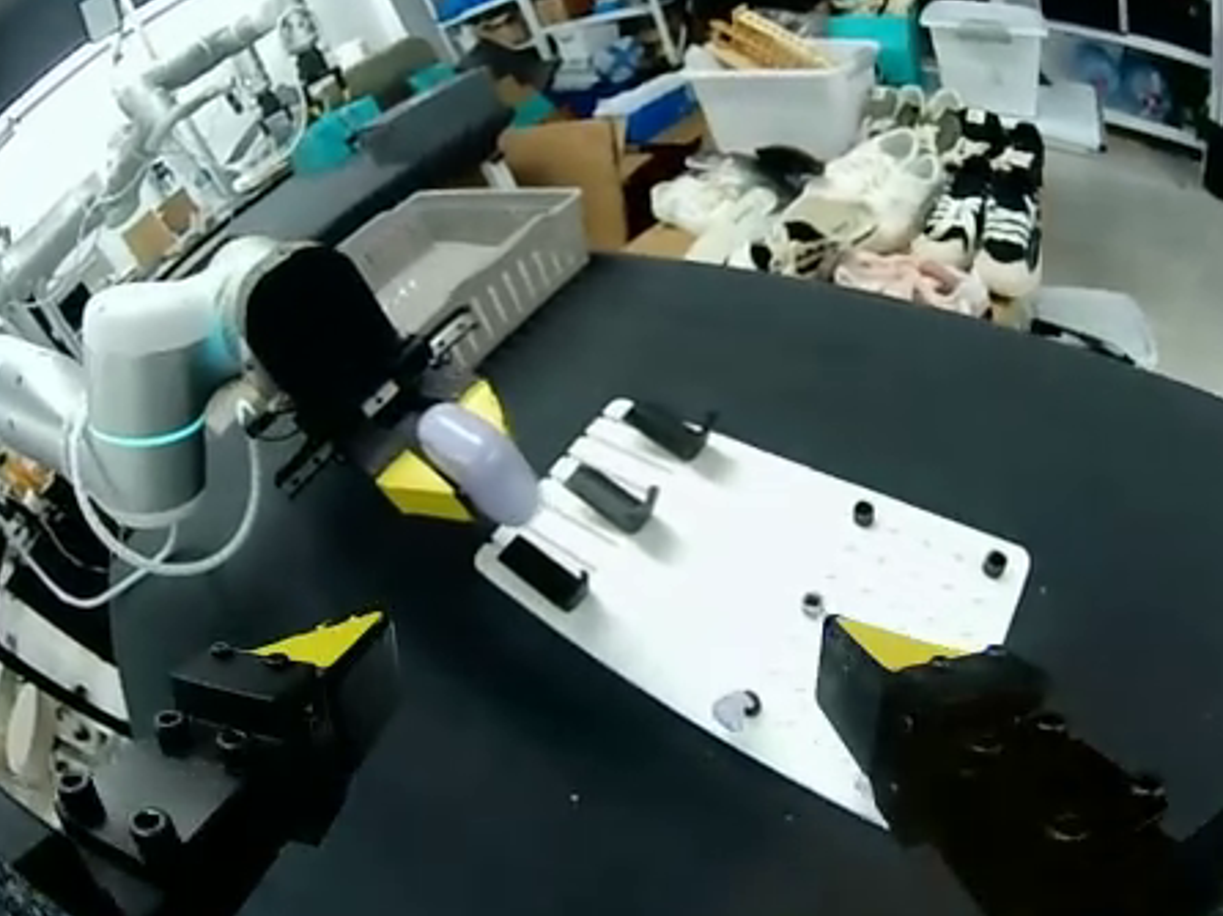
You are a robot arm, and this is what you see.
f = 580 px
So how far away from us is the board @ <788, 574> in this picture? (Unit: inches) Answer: Maybe 11.4 inches.
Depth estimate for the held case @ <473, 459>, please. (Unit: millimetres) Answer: Estimated at 200 millimetres.
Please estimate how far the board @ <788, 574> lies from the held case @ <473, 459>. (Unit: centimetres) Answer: approx 18.2 centimetres
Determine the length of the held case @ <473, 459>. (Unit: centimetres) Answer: Somewhere around 5.7 centimetres.
